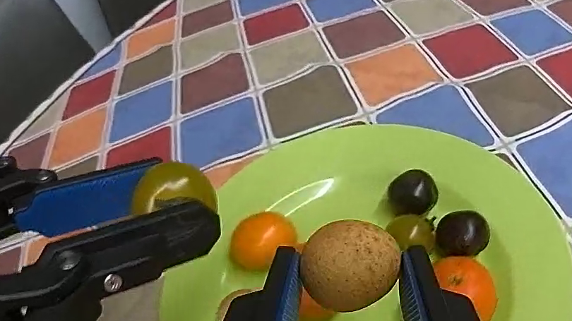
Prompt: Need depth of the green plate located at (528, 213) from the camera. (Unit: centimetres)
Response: Its depth is about 22.4 cm.

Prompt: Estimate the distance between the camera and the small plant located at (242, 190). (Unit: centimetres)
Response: I'd need a view that shows the small plant, and this one doesn't.

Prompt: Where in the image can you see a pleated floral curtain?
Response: I don't see any pleated floral curtain in this image.

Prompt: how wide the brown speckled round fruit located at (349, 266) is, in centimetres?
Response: Probably around 2.7 cm.

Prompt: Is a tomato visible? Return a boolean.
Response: True

